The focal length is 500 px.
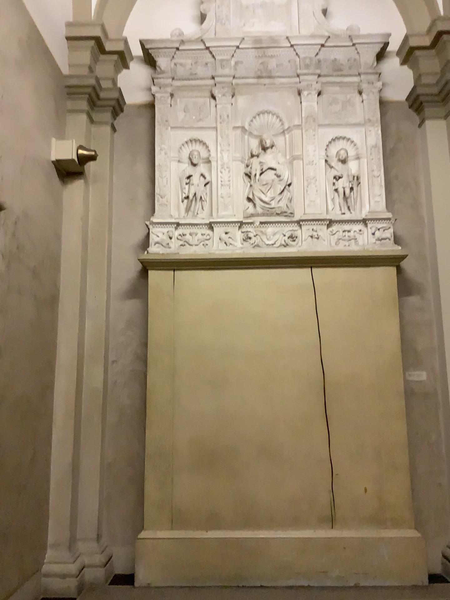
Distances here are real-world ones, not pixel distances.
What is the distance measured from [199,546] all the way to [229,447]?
0.77 meters

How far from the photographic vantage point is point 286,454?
4051mm

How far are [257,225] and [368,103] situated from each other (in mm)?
1589

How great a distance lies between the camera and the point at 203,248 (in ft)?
14.4

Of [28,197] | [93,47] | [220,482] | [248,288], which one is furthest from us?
[93,47]

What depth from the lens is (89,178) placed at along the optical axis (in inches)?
179

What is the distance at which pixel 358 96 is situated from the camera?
15.4ft

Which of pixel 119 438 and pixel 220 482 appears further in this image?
pixel 119 438

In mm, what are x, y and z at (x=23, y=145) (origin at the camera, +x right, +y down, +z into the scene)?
(-1377, -1017, 3430)

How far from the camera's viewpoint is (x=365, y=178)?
449 centimetres

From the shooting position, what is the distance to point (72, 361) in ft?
13.8

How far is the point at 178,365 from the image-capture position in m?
4.21

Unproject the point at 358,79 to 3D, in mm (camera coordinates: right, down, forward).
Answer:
(1270, -2019, 4719)

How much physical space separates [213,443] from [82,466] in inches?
43.4

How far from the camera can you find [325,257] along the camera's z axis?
4320 millimetres

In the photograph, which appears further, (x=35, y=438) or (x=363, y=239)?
(x=363, y=239)

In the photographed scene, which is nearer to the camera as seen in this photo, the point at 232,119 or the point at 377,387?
the point at 377,387

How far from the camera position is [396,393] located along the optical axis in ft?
13.7

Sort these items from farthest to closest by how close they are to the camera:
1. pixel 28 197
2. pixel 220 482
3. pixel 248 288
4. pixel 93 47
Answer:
pixel 93 47 > pixel 248 288 > pixel 220 482 > pixel 28 197

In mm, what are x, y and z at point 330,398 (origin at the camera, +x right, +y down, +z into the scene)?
(878, 866, 4125)

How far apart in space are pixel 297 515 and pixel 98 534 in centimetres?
164

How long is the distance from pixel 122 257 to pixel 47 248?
2.87 ft

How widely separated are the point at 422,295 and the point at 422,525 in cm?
194
